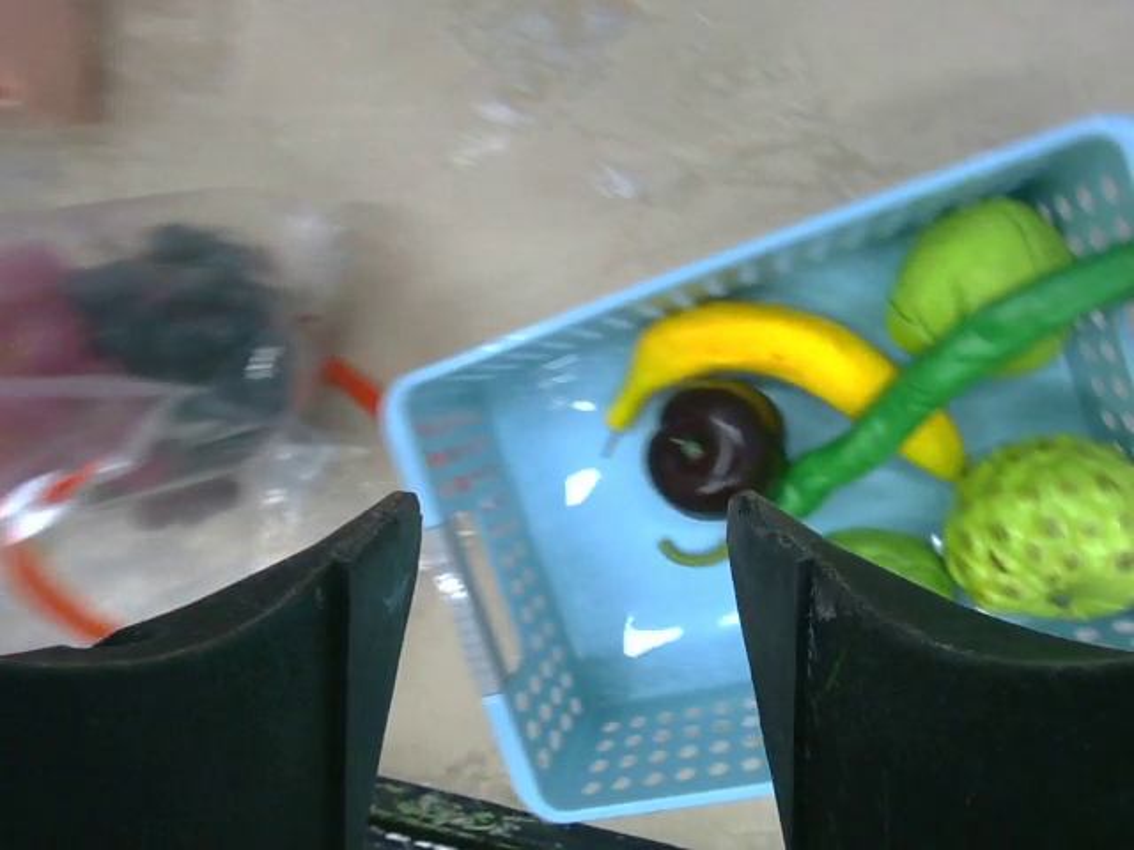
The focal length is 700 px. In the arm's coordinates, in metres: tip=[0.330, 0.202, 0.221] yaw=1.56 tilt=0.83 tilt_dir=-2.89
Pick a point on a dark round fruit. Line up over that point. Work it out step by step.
Dark round fruit: at (714, 450)
Where the gripper would land: (674, 435)
Offset right in the image ≈ 0.017 m
Offset up in the image ≈ -0.006 m
Image right, in the arm's axes = (cos(yaw), sin(yaw)) = (cos(1.56), sin(1.56)) = (0.011, 1.000)
Image up, in the arm's axes = (-sin(yaw), cos(yaw)) = (-1.000, 0.011)
Move = offset right × image right + offset up × image up = 0.017 × (0.011, 1.000) + (-0.006) × (-1.000, 0.011) = (0.006, 0.017) m
New position = tip + move = (0.330, 0.202) + (0.006, 0.017) = (0.336, 0.219) m
Distance to move = √(0.006² + 0.017²) = 0.018 m
Lined up to begin with (within 0.02 m)? 0.018 < 0.02, so yes
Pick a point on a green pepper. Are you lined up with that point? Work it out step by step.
Green pepper: at (1037, 310)
Where the gripper would land: (674, 435)
Offset right in the image ≈ 0.124 m
Offset up in the image ≈ 0.047 m
Image right, in the arm's axes = (cos(yaw), sin(yaw)) = (cos(1.56), sin(1.56)) = (0.011, 1.000)
Image up, in the arm's axes = (-sin(yaw), cos(yaw)) = (-1.000, 0.011)
Move = offset right × image right + offset up × image up = 0.124 × (0.011, 1.000) + 0.047 × (-1.000, 0.011) = (-0.046, 0.125) m
New position = tip + move = (0.330, 0.202) + (-0.046, 0.125) = (0.284, 0.327) m
Distance to move = √((-0.046)² + 0.125²) = 0.133 m
Lined up (within 0.02 m)? 0.133 ≥ 0.02, so no
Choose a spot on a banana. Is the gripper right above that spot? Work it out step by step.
Banana: at (773, 340)
Where the gripper would land: (674, 435)
Offset right in the image ≈ 0.040 m
Offset up in the image ≈ 0.039 m
Image right, in the arm's axes = (cos(yaw), sin(yaw)) = (cos(1.56), sin(1.56)) = (0.011, 1.000)
Image up, in the arm's axes = (-sin(yaw), cos(yaw)) = (-1.000, 0.011)
Move = offset right × image right + offset up × image up = 0.040 × (0.011, 1.000) + 0.039 × (-1.000, 0.011) = (-0.039, 0.040) m
New position = tip + move = (0.330, 0.202) + (-0.039, 0.040) = (0.291, 0.242) m
Distance to move = √((-0.039)² + 0.040²) = 0.056 m
Lined up (within 0.02 m)? 0.056 ≥ 0.02, so no
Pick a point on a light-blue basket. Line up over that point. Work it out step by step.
Light-blue basket: at (608, 647)
Where the gripper would land: (674, 435)
Offset right in the image ≈ -0.043 m
Offset up in the image ≈ -0.122 m
Image right, in the arm's axes = (cos(yaw), sin(yaw)) = (cos(1.56), sin(1.56)) = (0.011, 1.000)
Image up, in the arm's axes = (-sin(yaw), cos(yaw)) = (-1.000, 0.011)
Move = offset right × image right + offset up × image up = -0.043 × (0.011, 1.000) + (-0.122) × (-1.000, 0.011) = (0.122, -0.044) m
New position = tip + move = (0.330, 0.202) + (0.122, -0.044) = (0.452, 0.158) m
Distance to move = √(0.122² + (-0.044)²) = 0.130 m
Lined up to begin with (within 0.02 m)? 0.130 ≥ 0.02, so no
